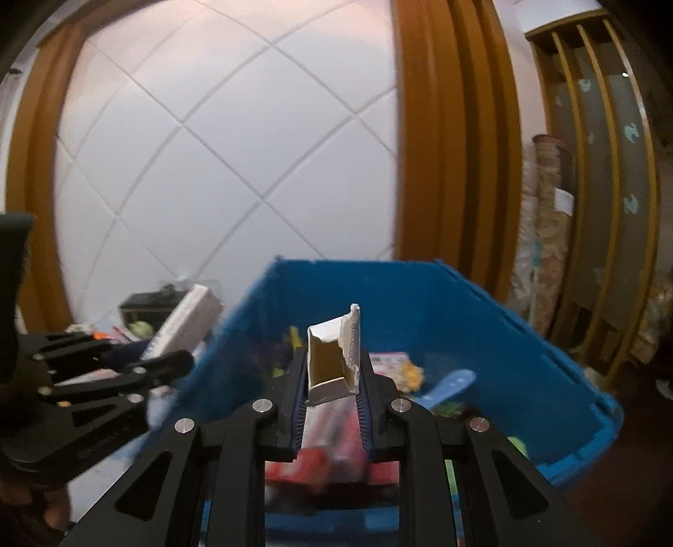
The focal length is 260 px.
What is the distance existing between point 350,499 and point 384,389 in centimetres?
19.4

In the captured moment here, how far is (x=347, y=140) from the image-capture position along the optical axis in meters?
0.75

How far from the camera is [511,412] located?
26.1cm

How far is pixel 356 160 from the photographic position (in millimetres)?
778

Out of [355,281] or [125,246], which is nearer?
[355,281]

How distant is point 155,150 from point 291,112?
0.49 m

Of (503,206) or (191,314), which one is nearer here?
(191,314)

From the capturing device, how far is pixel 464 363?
417 mm

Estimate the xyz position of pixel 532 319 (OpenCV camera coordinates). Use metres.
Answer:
(0.861, 0.139, 0.857)

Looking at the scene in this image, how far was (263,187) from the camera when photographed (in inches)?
30.43

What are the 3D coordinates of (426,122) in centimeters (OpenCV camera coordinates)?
(29.8, -51.5, 65.3)

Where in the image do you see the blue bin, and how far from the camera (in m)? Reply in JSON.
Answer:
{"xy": [484, 320], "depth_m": 0.374}

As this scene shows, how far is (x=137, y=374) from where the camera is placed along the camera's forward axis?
0.345 feet

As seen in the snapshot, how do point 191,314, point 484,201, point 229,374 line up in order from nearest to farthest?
point 191,314 → point 229,374 → point 484,201

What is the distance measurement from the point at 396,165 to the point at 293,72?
1.607ft

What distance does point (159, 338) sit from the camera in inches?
5.74

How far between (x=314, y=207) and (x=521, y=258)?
803mm

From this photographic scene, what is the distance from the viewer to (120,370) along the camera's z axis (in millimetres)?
118
